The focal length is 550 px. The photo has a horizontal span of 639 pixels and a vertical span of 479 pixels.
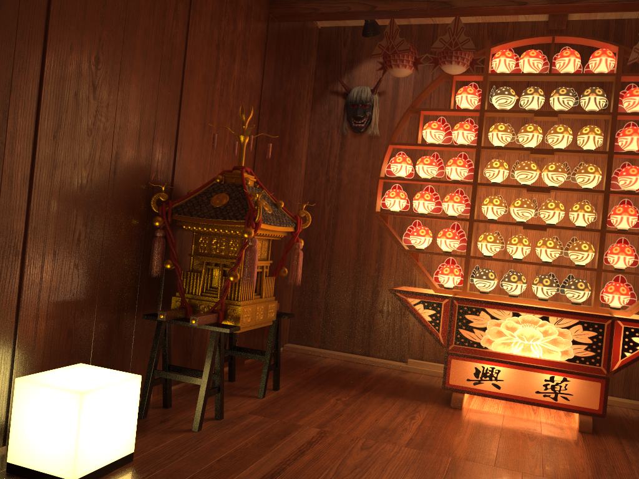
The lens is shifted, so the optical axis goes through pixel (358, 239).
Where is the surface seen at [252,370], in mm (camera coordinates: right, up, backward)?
(-670, -833, -3498)

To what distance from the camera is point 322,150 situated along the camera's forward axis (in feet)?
14.1

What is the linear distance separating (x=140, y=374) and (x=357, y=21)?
2.93 m

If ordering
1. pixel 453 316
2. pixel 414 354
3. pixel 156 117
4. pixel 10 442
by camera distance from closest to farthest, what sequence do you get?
pixel 10 442
pixel 156 117
pixel 453 316
pixel 414 354

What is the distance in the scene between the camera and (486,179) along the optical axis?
3905 millimetres

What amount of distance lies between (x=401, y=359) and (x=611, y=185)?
1867 millimetres

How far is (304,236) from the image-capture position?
170 inches

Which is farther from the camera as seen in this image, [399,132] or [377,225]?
[377,225]

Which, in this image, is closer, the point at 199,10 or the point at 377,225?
the point at 199,10

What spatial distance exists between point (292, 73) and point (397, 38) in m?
1.07

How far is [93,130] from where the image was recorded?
2.27 metres

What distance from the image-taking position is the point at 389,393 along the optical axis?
3.29 meters

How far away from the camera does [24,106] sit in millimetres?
1959

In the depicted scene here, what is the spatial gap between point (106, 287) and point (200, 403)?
0.66 metres

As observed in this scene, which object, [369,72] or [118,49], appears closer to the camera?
[118,49]

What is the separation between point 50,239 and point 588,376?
2.67 metres

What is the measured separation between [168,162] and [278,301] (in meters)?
1.63

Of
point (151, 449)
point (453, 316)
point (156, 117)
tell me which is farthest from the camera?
point (453, 316)

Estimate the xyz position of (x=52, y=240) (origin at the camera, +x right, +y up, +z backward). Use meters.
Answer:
(-1.17, 0.00, -2.12)

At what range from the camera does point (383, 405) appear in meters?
3.04

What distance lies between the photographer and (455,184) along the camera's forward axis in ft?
11.1

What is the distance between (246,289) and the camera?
2.45m

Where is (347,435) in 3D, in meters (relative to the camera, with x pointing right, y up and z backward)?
(-0.05, -0.89, -2.51)
